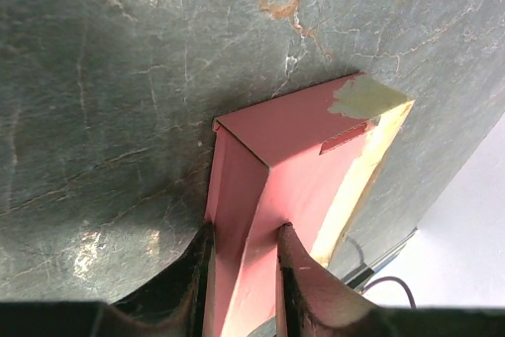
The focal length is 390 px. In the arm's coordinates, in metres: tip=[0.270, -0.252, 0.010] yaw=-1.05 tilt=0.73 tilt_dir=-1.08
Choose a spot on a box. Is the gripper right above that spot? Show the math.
Box: at (290, 152)
Going straight down, the gripper lands at: (245, 234)
Error right in the image ≈ 0.008 m
Error up in the image ≈ 0.048 m
Image right, in the arm's axes = (cos(yaw), sin(yaw)) = (cos(-1.05), sin(-1.05)) = (0.498, -0.867)
Image up, in the arm's axes = (-sin(yaw), cos(yaw)) = (0.867, 0.498)
Move = error right * image right + error up * image up = 0.008 * (0.498, -0.867) + 0.048 * (0.867, 0.498) = (0.046, 0.017) m
Target = tip + move = (0.270, -0.252) + (0.046, 0.017) = (0.316, -0.235) m
Distance to move = sqrt(0.046^2 + 0.017^2) = 0.049 m
Lined up (within 0.02 m)? 0.049 >= 0.02, so no
